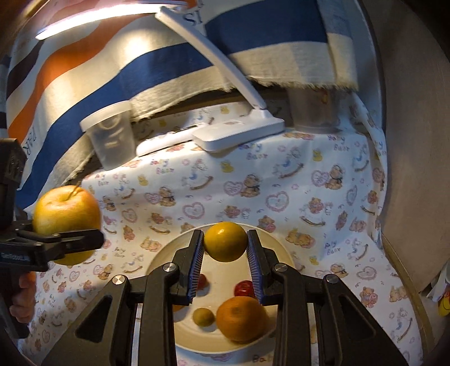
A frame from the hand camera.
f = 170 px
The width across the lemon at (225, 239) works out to 2.9 centimetres.
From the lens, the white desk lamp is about 22.1 centimetres away.
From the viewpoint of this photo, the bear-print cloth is 23.1 centimetres away.
